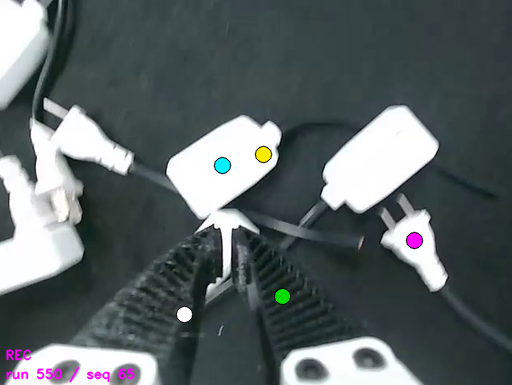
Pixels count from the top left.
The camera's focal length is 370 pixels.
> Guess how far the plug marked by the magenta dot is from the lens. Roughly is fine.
about 19 centimeters
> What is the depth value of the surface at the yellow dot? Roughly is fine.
about 18 centimeters
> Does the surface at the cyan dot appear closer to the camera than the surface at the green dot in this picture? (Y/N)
N
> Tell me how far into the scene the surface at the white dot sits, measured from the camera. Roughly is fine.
about 9 centimeters
